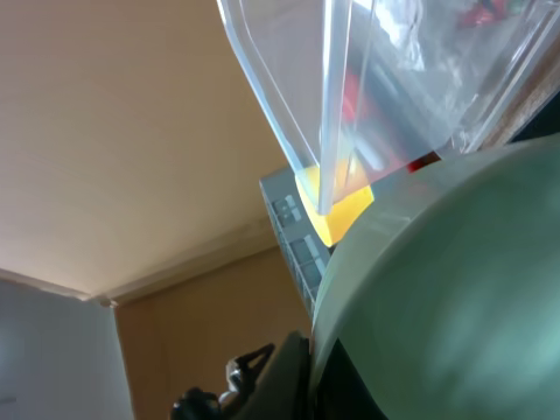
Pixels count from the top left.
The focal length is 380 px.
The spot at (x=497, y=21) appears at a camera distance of sixteen centimetres.
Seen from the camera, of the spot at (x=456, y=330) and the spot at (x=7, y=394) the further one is the spot at (x=7, y=394).
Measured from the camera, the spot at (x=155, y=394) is one hundred nineteen centimetres away.
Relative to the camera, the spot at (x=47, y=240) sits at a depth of ninety-one centimetres.
